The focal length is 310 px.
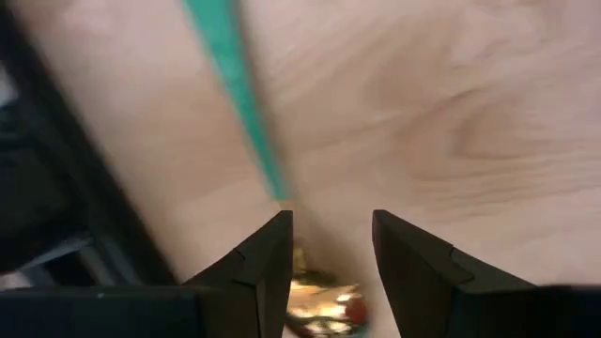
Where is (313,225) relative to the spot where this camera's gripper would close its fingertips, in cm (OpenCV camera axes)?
(-0.6, 0.5, 2.5)

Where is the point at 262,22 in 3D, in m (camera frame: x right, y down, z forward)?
(-0.015, -0.055, 0.111)

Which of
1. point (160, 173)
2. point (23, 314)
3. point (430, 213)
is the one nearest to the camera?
point (23, 314)

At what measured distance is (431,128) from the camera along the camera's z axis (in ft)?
0.361

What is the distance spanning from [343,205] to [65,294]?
104 mm

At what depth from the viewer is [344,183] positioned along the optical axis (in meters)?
0.125

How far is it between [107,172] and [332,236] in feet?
0.373

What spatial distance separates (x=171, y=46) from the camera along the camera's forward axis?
121 millimetres

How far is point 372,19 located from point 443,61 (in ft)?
0.092

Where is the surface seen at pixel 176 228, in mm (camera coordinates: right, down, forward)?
(-64, 28, 152)

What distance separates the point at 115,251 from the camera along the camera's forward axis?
0.147 meters

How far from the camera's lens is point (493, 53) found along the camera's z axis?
0.098 metres

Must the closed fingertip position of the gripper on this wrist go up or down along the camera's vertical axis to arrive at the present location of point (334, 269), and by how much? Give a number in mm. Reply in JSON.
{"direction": "down", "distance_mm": 26}

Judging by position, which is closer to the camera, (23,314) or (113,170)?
(23,314)

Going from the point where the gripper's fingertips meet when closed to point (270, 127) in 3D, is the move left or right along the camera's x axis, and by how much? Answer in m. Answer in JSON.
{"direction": "left", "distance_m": 0.023}

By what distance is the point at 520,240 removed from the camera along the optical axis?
11.7 cm

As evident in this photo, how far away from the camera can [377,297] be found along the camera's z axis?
0.458 ft

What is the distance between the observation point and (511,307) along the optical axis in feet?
0.148

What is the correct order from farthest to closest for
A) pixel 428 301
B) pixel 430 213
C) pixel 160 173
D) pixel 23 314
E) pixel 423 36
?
1. pixel 160 173
2. pixel 430 213
3. pixel 423 36
4. pixel 428 301
5. pixel 23 314

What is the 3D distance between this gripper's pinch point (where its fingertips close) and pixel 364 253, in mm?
34

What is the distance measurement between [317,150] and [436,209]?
5.2cm

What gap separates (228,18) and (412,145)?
83 millimetres

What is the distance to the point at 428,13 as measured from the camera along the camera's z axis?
0.323 ft

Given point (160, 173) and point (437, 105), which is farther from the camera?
point (160, 173)

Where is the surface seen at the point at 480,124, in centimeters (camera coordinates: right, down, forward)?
(6.2, -1.7, 10.6)

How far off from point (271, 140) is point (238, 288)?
76mm

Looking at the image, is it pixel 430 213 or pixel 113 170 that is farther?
pixel 113 170
